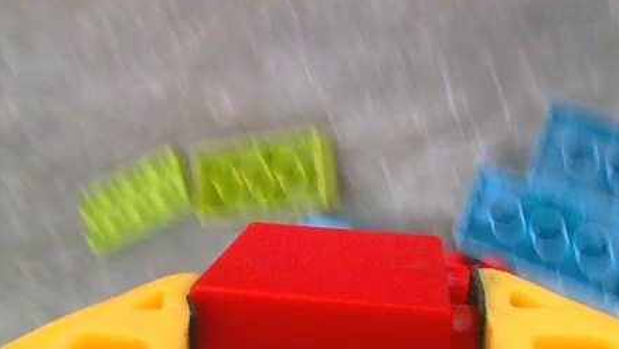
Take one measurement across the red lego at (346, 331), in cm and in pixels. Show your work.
Physical size ≈ 3.4 cm
Opposite edges: (194, 331), (453, 331)
Size in the image = 453 - 194 = 259 px
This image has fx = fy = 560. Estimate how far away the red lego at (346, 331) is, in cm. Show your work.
Depth = focal length · physical size / size in the image = 560 · 3.4 / 259 = 7.4 cm
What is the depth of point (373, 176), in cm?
25.4
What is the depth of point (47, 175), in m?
0.320
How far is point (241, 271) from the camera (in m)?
0.084
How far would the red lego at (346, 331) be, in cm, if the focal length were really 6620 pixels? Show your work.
Depth = focal length · physical size / size in the image = 6620 · 3.4 / 259 = 86.9 cm
